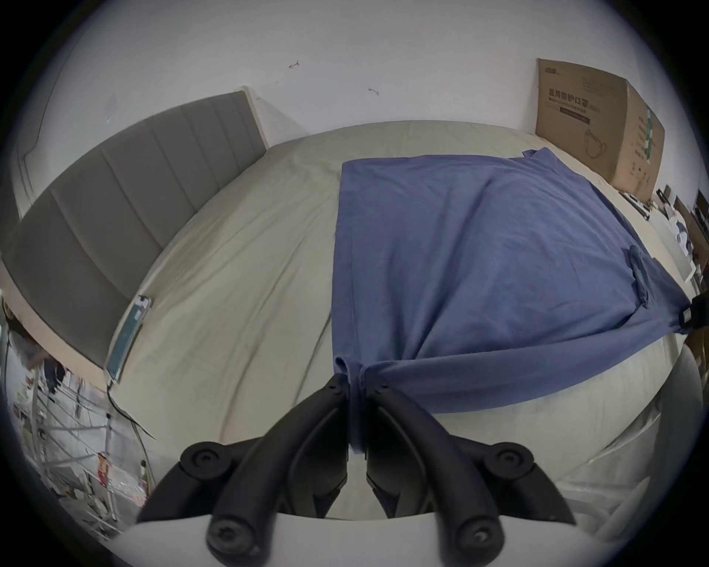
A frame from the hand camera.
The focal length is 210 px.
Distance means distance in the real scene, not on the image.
> I'd like to know the distance between the spot at pixel x=201, y=285 and the spot at pixel x=175, y=291.
They're about 70 millimetres apart.
> Who's closer to the camera, the spot at pixel x=175, y=291 or the spot at pixel x=174, y=226?
The spot at pixel x=175, y=291, it seems.
> In this photo, does the spot at pixel x=247, y=360 lie less than 290 millimetres from the point the shot was taken from? Answer yes or no.
Yes.
> How far does the camera sit from the spot at pixel x=239, y=405?
I'd estimate 140 millimetres.
> Depth estimate for the spot at pixel x=479, y=394, please.
That's 115 millimetres.
